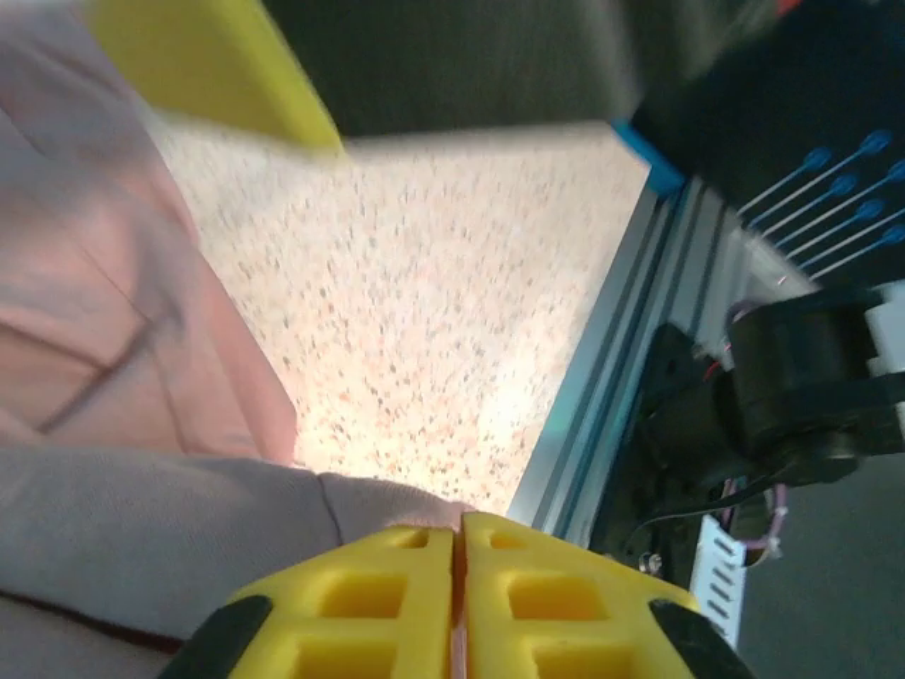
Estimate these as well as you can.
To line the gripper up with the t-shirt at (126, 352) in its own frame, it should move 5in left and 1in down.
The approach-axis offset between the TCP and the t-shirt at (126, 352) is 5in.
